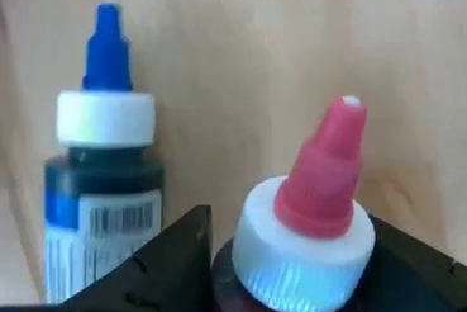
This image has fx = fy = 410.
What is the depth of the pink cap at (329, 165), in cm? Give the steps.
Real size ≈ 1.2 cm
Edges: (296, 160), (359, 171)
Size in the image = sqrt((359 - 296)^2 + (171 - 160)^2) = 64 px
Distance from the camera = focal length * real size / size in the image = 410 * 1.2 / 64 = 7.7 cm
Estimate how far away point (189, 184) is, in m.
0.139
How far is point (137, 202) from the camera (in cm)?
11.4
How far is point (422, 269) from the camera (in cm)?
7.2
